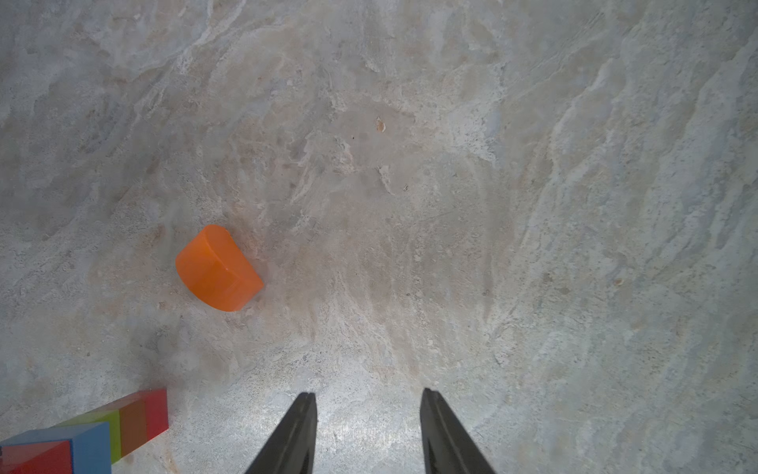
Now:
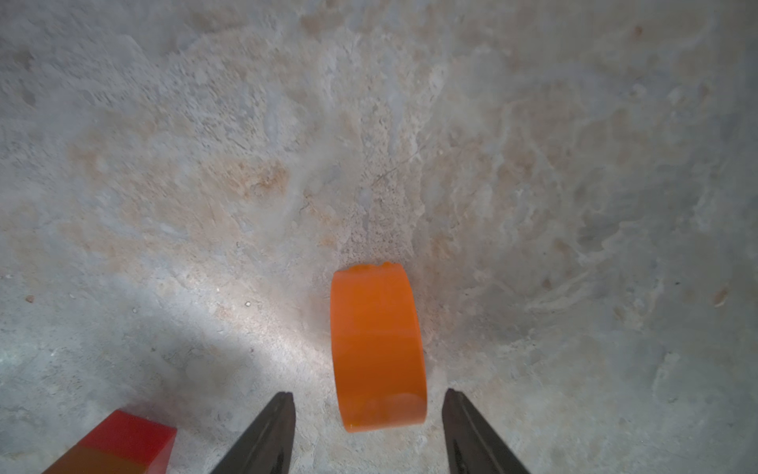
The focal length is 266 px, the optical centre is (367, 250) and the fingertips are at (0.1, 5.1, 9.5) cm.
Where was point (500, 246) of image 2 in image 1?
[260, 187]
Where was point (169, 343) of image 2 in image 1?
[146, 337]
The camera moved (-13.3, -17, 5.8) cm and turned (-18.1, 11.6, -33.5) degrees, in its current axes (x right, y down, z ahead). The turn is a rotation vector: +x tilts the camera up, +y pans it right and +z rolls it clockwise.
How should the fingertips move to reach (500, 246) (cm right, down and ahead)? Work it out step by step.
Same point in image 1: (260, 187)
Lens distortion: small
Corrected for the turn = (260, 187) rotated by (18.1, -11.6, 33.5) degrees = (266, -7)
Disparity in y = -7 − 246 = -253 px
Pixels from centre = -7 − 250 = -257 px
Depth = (focal length × move down − pixels from centre × move ahead) ÷ disparity = (266 × (-17) − (-257) × 5.8) ÷ (-253) = (-4522 − (-1490.6)) ÷ (-253) = -3031.4 ÷ (-253) = 12.0 cm
Right of the camera = (x − centre x) × depth ÷ focal length = (500 − 367) × 12.0 ÷ 266 = 6.0 cm
Down from the camera = (y − centre y) × depth ÷ focal length = (246 − 250) × 12.0 ÷ 266 = -0.2 cm
From the fingertips = (right, down, depth) − fingertips = (6.0, -0.2, 12.0) − (0.1, 5.1, 9.5) = (5.9, -5.3, 2.5) cm
Between the fingers? no
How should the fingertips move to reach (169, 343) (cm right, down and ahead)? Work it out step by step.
Same point in image 1: (146, 337)
Lens distortion: small
Corrected for the turn = (146, 337) rotated by (18.1, -11.6, 33.5) degrees = (39, 75)
Disparity in y = 75 − 343 = -268 px
Pixels from centre = 75 − 250 = -175 px
Depth = (focal length × move down − pixels from centre × move ahead) ÷ disparity = (266 × (-17) − (-175) × 5.8) ÷ (-268) = (-4522 − (-1015)) ÷ (-268) = -3507 ÷ (-268) = 13.1 cm
Right of the camera ≈ -9.8 cm
Down from the camera ≈ 4.2 cm
From the fingertips = (right, down, depth) − fingertips = (-9.8, 4.2, 13.1) − (0.1, 5.1, 9.5) = (-9.9, -0.9, 3.6) cm
Between the fingers? no
